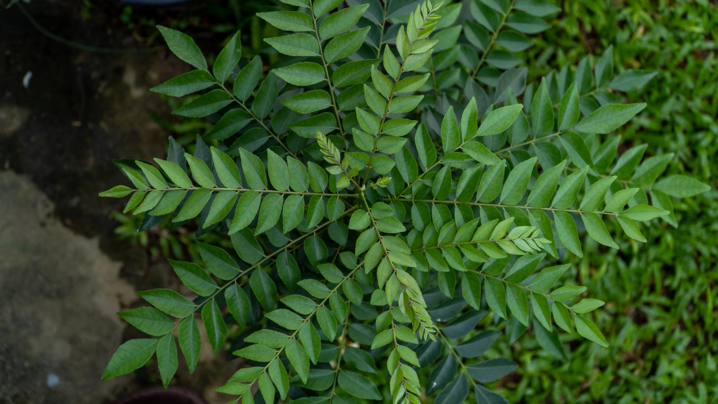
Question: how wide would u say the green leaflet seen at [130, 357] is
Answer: 18 mm

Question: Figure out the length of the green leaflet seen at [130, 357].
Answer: 42 mm

